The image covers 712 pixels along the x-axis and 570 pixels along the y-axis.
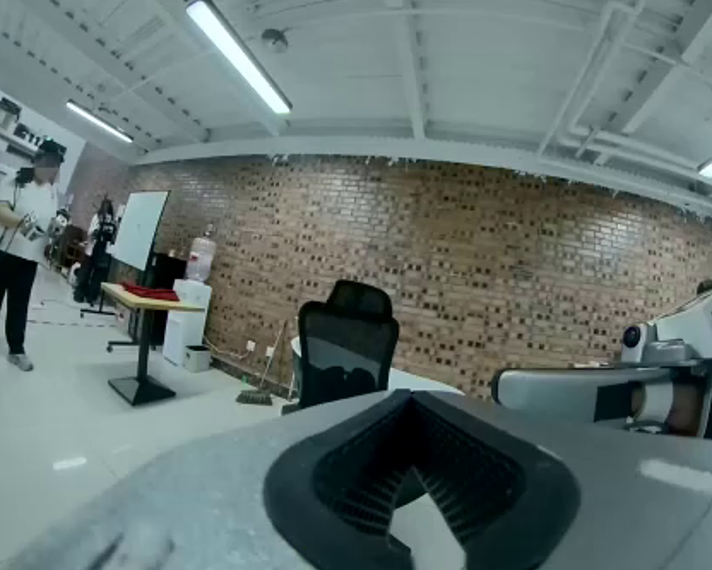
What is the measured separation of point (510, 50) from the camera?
113.1 centimetres

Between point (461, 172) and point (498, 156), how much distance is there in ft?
1.286

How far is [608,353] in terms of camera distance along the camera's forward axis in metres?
1.476

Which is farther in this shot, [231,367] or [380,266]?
[231,367]

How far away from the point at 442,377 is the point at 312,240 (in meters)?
1.666

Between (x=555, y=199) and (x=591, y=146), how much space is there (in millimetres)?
550

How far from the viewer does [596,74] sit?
82.4cm

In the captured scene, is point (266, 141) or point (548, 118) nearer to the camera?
point (548, 118)

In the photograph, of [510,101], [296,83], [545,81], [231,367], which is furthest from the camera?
[231,367]

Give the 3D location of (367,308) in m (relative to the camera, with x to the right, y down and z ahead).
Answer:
(0.052, 0.116, 1.250)

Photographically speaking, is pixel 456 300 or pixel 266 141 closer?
pixel 456 300

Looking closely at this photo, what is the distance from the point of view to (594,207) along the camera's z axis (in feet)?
5.269

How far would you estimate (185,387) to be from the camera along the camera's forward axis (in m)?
2.016

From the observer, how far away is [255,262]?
2619mm

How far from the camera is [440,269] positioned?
2017mm

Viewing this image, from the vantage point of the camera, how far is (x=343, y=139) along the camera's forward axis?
96.63 inches

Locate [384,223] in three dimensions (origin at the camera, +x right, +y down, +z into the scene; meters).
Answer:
(0.240, -0.543, 2.221)

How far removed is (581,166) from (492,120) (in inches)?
36.41

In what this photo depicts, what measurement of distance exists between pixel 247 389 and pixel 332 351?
1641 millimetres

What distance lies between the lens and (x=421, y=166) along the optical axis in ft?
7.103

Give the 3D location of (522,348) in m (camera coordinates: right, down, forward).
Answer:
(1.282, 0.522, 1.738)

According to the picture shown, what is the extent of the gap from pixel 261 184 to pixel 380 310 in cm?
225.9

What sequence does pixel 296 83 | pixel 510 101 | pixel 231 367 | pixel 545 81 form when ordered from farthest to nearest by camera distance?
pixel 231 367 → pixel 296 83 → pixel 510 101 → pixel 545 81
